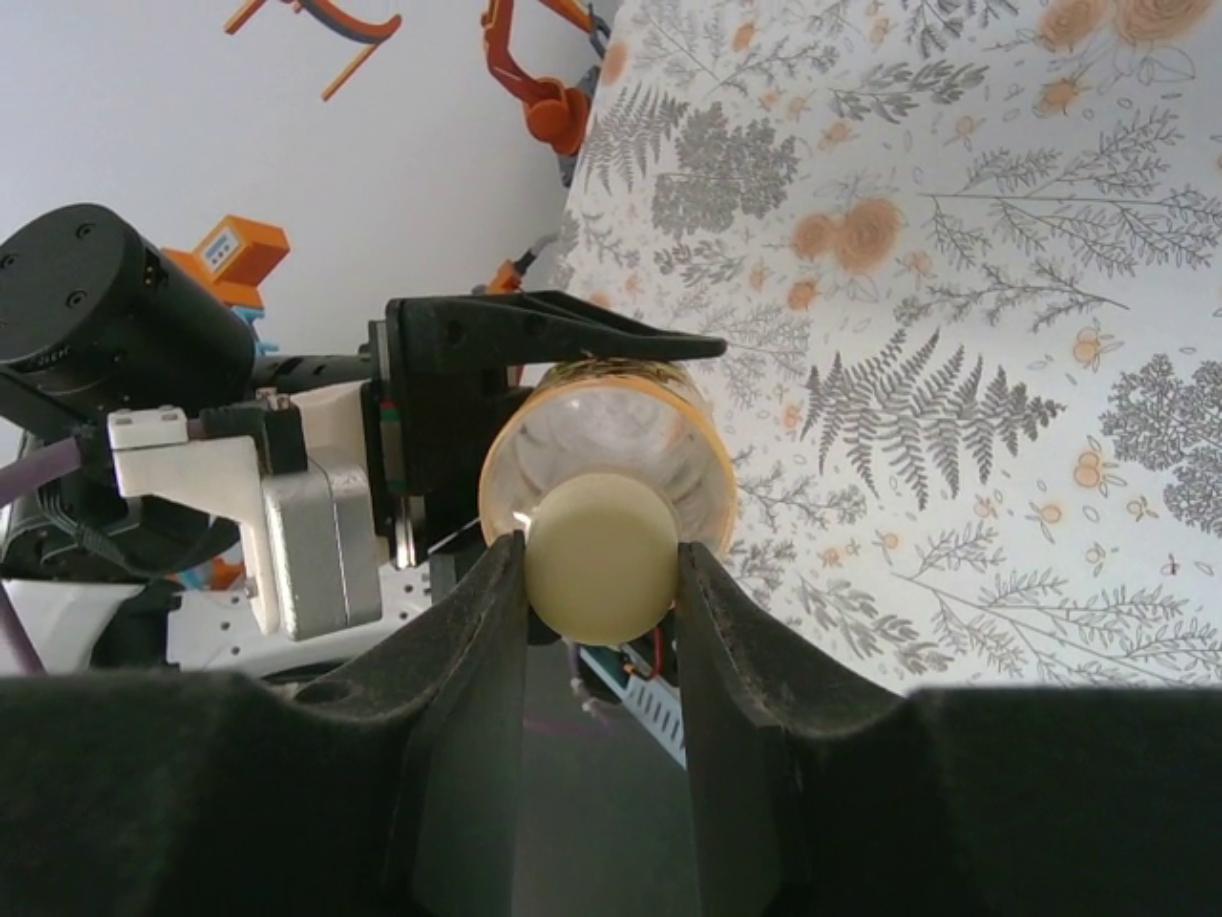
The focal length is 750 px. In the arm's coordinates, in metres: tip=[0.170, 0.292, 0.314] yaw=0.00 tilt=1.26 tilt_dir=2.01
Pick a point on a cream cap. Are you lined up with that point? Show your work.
Cream cap: pixel (602, 553)
Where the gripper would land, going straight down: (1162, 572)
Offset right in the picture ≈ 0.009 m (as if seen from straight overhead; perspective puts the point's pixel left of the landing spot)
Offset up in the picture ≈ -0.001 m
Picture right, in the arm's axes = (cos(yaw), sin(yaw)) = (cos(0.00), sin(0.00)) = (1.000, 0.000)
Picture up, in the arm's axes = (-sin(yaw), cos(yaw)) = (0.000, 1.000)
Move = offset right × picture right + offset up × picture up = 0.009 × (1.000, 0.000) + (-0.001) × (0.000, 1.000) = (0.009, -0.001) m
Goal = tip + move = (0.170, 0.292) + (0.009, -0.001) = (0.179, 0.291) m
Distance to move = √(0.009² + (-0.001)²) = 0.009 m
Lined up (within 0.02 m)? 0.009 < 0.02, so yes
